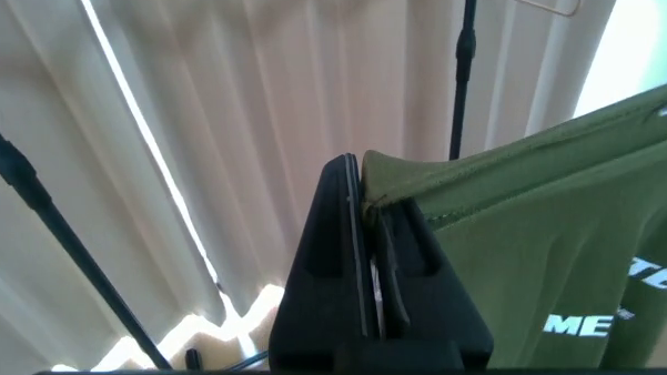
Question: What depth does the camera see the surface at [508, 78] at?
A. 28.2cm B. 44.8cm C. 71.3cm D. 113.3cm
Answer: D. 113.3cm

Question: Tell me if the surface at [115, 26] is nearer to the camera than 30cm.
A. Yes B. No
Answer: B. No

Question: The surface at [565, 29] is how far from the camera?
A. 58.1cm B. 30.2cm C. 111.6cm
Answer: C. 111.6cm

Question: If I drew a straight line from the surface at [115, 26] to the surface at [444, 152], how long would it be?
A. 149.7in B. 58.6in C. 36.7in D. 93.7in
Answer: C. 36.7in

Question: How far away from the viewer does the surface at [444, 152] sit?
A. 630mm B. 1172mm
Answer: B. 1172mm

